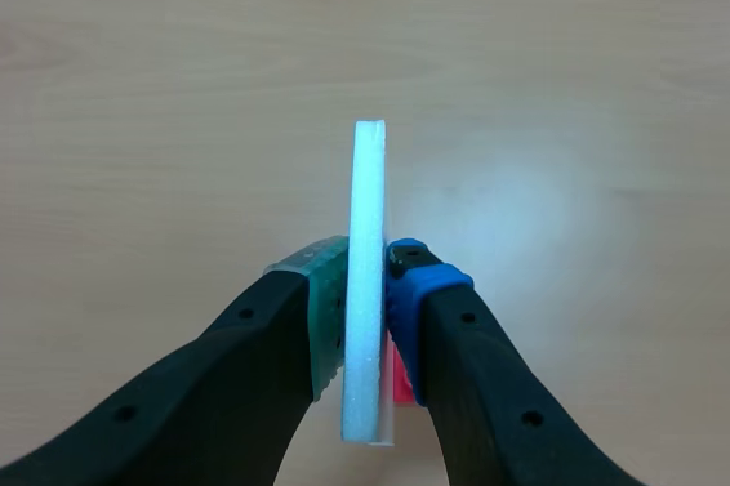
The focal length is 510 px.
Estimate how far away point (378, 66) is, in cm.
29.0
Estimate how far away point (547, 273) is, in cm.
23.8
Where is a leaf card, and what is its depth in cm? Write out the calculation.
Pixel: (369, 184)
Endpoints: (366, 442), (376, 120)
Apparent span = sqrt((376 - 366)**2 + (442 - 120)**2) = 322 px
Real span ~ 7.1 cm
Depth = focal length * real span / apparent span = 510 * 7.1 / 322 = 11.2 cm
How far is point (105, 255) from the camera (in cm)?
22.9
